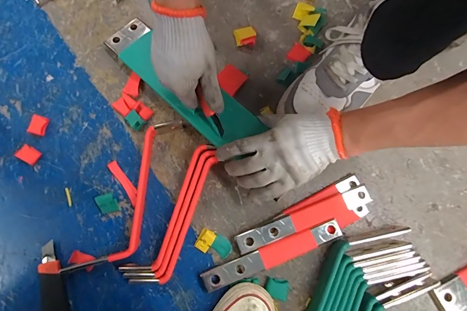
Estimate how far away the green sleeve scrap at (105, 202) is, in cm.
43.5
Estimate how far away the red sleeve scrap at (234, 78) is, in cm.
48.2
